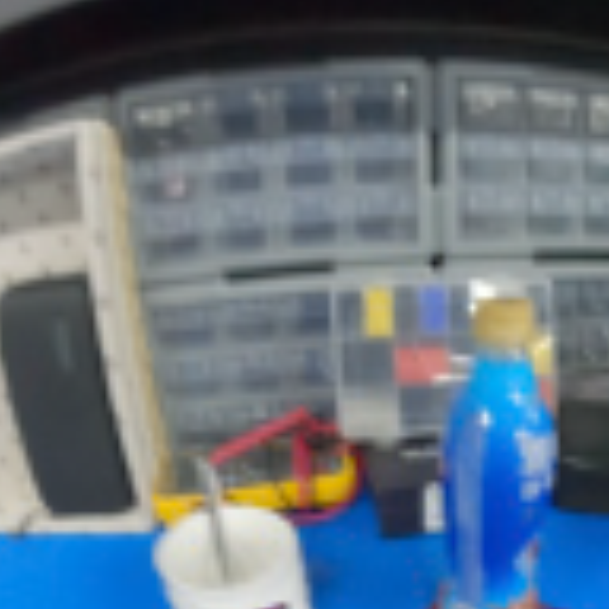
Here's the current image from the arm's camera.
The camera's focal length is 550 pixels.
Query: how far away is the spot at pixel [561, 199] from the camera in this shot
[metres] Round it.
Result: 0.48 m from the camera.
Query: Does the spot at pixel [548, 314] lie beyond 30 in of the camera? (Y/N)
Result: N
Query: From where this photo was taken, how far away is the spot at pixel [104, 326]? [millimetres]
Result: Its depth is about 413 mm.
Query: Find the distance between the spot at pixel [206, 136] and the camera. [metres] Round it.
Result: Maybe 0.47 m.
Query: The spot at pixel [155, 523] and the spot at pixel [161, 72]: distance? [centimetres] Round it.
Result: The distance is about 50 cm.
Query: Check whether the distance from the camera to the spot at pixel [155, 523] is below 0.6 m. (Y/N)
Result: Y
